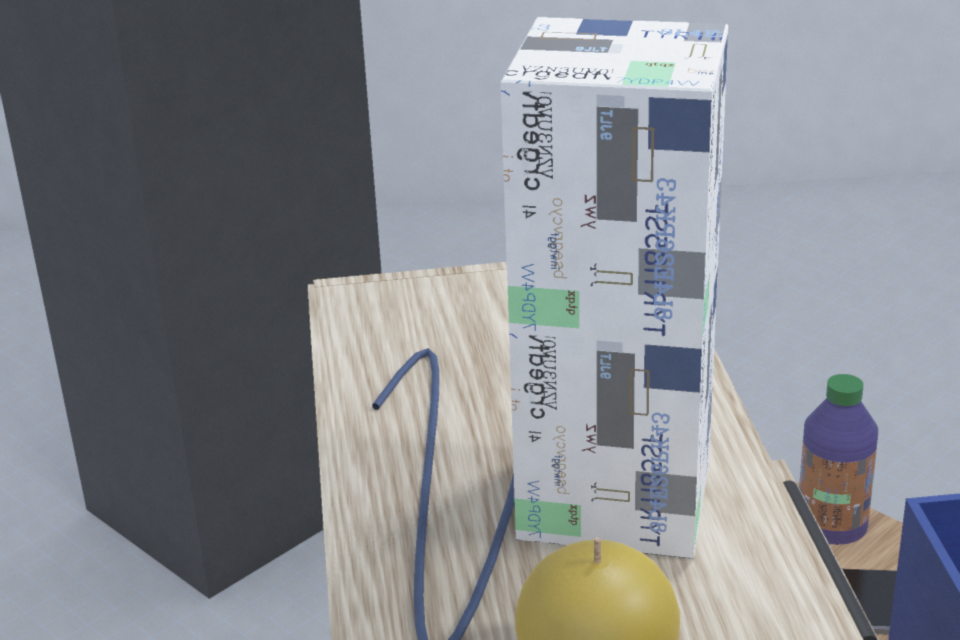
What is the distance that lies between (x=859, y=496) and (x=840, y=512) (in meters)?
0.021

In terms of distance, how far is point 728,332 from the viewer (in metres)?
3.413

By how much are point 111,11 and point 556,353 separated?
1.699 m

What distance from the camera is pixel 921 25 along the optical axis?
12.735 feet

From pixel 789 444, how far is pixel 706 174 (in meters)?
2.543

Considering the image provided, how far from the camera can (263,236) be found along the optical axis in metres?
2.498

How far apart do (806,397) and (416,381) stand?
2497 mm

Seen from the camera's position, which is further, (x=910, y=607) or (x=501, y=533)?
(x=910, y=607)

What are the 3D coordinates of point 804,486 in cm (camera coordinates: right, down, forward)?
(28.1, 14.4, 133.2)

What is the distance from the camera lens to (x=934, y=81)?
396.0 centimetres

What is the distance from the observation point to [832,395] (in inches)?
50.65

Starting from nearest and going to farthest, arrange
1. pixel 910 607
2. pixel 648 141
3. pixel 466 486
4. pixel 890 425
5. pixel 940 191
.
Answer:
pixel 648 141, pixel 466 486, pixel 910 607, pixel 890 425, pixel 940 191

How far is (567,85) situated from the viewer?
1.825ft

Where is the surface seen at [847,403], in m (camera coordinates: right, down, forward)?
(0.307, 0.070, 1.283)

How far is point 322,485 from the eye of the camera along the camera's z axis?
0.708 m

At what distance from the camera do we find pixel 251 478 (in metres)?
2.663

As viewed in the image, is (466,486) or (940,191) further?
(940,191)
